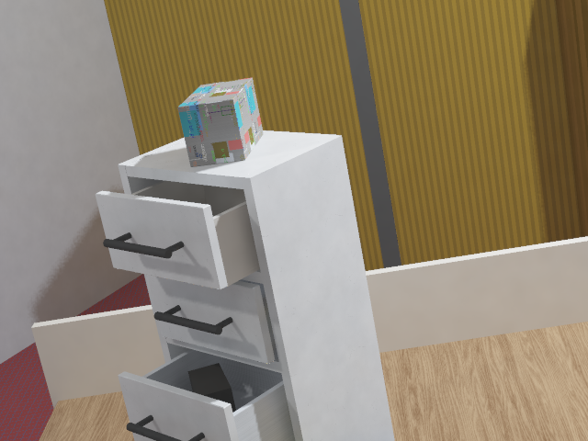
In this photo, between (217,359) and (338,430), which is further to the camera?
(217,359)

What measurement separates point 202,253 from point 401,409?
58.4 centimetres

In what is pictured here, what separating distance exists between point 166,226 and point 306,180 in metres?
0.181

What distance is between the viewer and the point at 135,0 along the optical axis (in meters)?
4.780

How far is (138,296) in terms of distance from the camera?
486.9 cm

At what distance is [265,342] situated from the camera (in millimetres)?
1420

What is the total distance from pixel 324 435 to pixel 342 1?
1390 mm

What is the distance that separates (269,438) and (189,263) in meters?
0.252

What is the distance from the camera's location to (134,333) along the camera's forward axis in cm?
200.8

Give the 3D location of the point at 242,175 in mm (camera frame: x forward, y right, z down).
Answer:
(1363, -62, -54)

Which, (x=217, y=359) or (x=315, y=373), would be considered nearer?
(x=315, y=373)

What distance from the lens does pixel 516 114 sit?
13.276ft

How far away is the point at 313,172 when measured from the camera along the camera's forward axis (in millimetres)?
1419

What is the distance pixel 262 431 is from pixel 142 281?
3.651 m

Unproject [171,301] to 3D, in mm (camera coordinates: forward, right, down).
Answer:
(1527, -164, 109)

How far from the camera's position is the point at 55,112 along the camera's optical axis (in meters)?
4.654

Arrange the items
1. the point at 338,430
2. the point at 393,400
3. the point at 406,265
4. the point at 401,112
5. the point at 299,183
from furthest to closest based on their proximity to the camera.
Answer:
the point at 401,112 → the point at 406,265 → the point at 393,400 → the point at 338,430 → the point at 299,183

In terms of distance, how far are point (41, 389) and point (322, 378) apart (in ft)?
9.437

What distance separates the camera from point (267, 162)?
4.582 feet

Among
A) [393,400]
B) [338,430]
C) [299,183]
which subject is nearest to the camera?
[299,183]

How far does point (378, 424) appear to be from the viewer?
5.115 ft

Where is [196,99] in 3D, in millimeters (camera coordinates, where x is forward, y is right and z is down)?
(1436, -123, -152)
